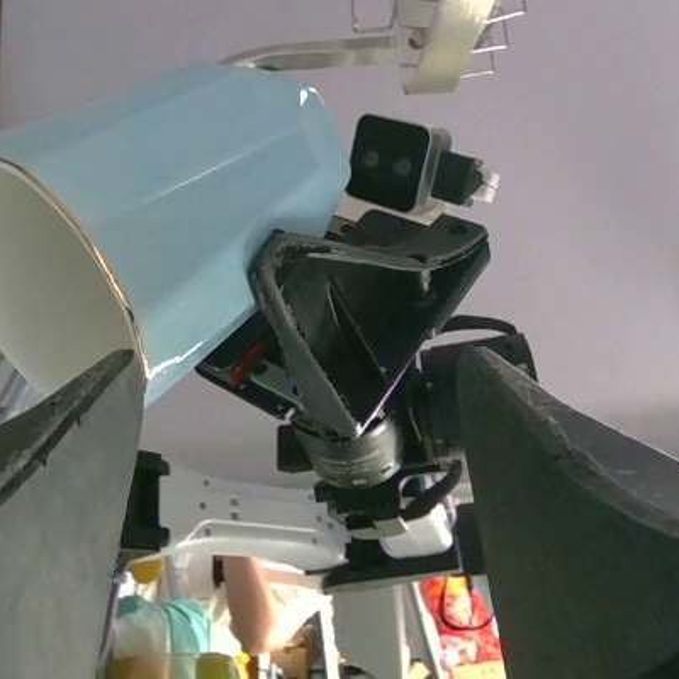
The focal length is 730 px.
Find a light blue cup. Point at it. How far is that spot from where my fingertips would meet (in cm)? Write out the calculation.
Where the fingertips would meet: at (306, 361), depth ≈ 14.9 cm
Light blue cup: at (112, 204), depth ≈ 17.0 cm
Forward = object depth − fingertip depth = 17.0 − 14.9 = 2.1 cm
Right of the fingertips ≈ -4.5 cm
Down from the fingertips ≈ -3.4 cm
Distance = √(forward² + right² + down²) = √(2.1² + (-4.5)² + (-3.4)²) = 6.0 cm
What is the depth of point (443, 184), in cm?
33.9
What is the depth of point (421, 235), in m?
0.281
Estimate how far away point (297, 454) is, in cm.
38.4
